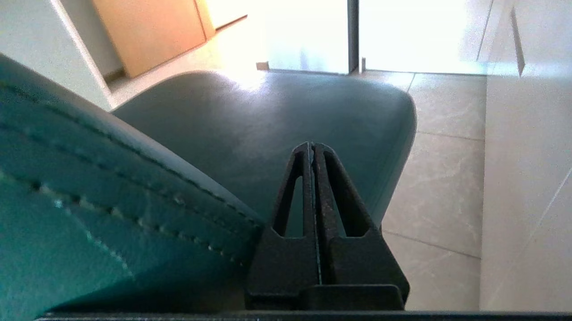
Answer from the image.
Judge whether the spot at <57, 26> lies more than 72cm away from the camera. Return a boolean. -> True
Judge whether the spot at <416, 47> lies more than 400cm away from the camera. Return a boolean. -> False
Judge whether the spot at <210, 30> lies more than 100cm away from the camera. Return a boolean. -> True
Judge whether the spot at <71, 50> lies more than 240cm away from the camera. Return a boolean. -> False
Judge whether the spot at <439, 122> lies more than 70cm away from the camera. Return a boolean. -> True
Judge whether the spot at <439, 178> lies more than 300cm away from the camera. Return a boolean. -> False
